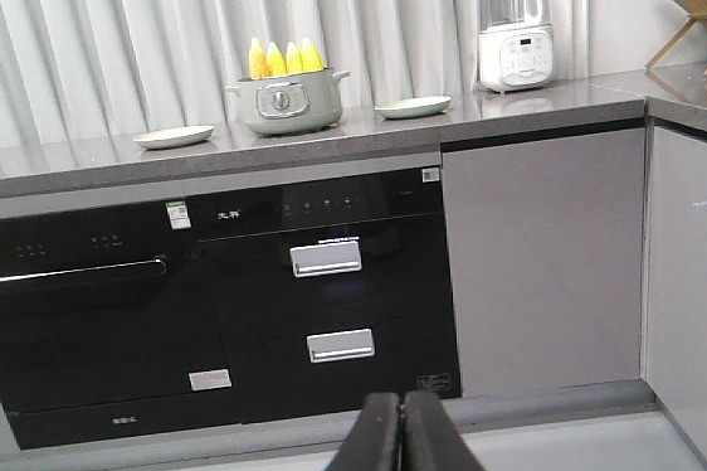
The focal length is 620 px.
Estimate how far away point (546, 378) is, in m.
1.654
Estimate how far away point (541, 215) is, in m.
1.478
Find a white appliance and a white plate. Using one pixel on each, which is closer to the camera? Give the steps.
White appliance: pixel (516, 38), depth ≈ 171.9 cm
White plate: pixel (174, 137), depth ≈ 151.4 cm
Comparison: 151.4 < 171.9
Closer: white plate
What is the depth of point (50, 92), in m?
1.960
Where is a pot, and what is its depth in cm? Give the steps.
Location: (297, 101)
Edge pixels: (241, 109), (339, 96)
Apparent size = √((339 − 241)² + (109 − 96)²) = 99 px
True size ≈ 23.8 cm
Distance = focal length × true size ÷ apparent size = 620 × 23.8 ÷ 99 = 149.1 cm
